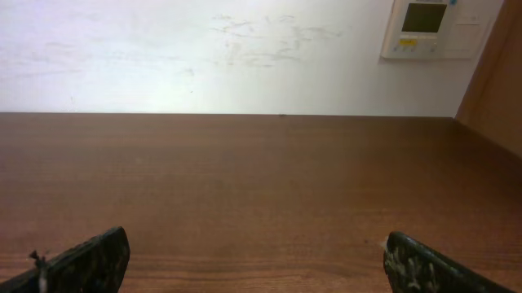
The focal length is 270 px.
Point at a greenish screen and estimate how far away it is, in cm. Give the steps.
Position in the image: (428, 29)
Opposite edges: (404, 17), (442, 17)
Span in pixels = 442 - 404 = 38 px
Actual span ≈ 8.0 cm
Distance from the camera = focal length * actual span / span in pixels = 270 * 8.0 / 38 = 56.8 cm
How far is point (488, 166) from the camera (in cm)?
47.2
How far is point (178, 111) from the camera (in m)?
0.615
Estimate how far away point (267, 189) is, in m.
0.392
